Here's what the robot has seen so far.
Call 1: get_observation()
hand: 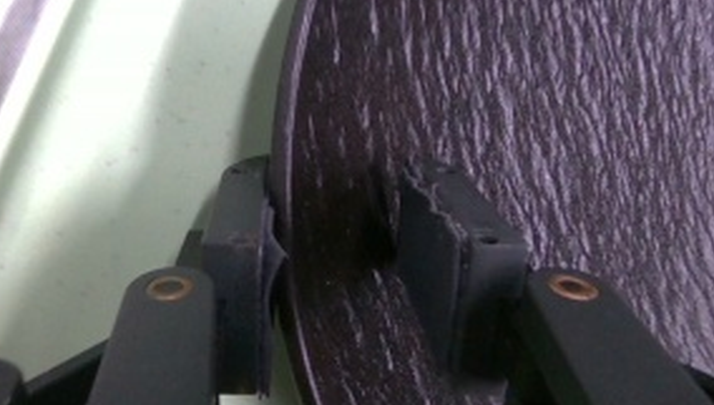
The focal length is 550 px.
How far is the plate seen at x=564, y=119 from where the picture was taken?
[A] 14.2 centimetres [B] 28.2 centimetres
[A] 14.2 centimetres
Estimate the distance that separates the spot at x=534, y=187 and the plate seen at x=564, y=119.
2.1 centimetres
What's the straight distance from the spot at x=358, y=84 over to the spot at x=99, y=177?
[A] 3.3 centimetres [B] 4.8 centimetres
[B] 4.8 centimetres
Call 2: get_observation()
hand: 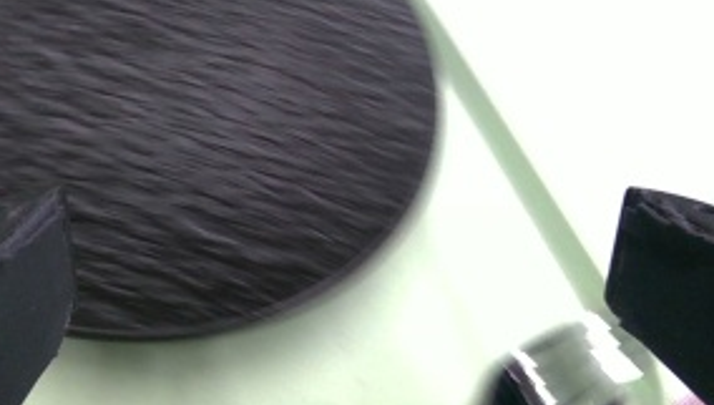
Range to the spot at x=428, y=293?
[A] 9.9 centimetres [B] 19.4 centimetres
[B] 19.4 centimetres
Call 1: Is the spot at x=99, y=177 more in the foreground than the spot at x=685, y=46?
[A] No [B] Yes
[B] Yes
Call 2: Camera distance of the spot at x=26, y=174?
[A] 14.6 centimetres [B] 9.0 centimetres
[A] 14.6 centimetres
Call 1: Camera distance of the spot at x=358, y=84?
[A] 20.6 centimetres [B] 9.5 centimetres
[B] 9.5 centimetres
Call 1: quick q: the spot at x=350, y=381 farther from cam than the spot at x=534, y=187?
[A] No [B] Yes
[A] No
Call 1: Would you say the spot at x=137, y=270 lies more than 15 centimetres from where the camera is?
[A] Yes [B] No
[B] No
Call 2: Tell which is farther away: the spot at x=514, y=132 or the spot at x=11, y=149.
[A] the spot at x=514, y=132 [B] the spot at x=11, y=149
[A] the spot at x=514, y=132
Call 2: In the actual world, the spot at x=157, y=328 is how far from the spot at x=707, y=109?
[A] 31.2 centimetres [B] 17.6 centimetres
[A] 31.2 centimetres
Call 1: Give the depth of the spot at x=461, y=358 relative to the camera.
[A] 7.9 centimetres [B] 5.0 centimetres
[A] 7.9 centimetres
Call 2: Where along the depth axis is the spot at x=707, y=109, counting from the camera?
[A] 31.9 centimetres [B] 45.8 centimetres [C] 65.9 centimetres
[A] 31.9 centimetres
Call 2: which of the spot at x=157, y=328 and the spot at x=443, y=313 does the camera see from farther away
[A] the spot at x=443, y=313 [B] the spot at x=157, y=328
[A] the spot at x=443, y=313
